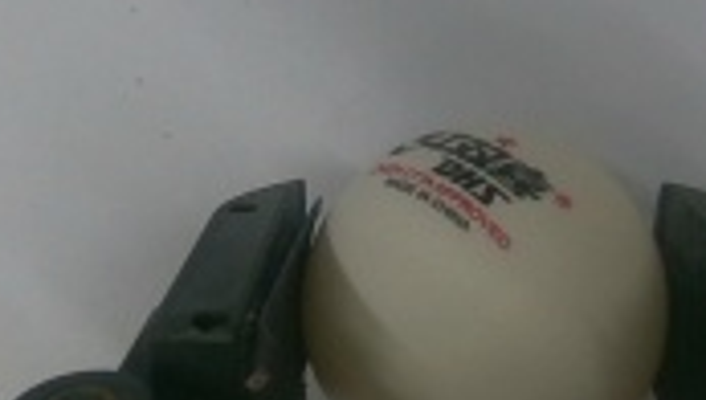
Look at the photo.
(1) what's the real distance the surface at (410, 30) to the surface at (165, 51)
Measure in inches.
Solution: 1.4
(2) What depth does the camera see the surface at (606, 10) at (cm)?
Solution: 12.8
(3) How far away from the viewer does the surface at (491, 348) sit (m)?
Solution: 0.079
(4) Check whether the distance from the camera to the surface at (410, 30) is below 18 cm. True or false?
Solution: true
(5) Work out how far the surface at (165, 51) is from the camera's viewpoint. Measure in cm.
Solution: 12.8
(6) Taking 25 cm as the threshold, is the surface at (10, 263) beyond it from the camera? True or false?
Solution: false
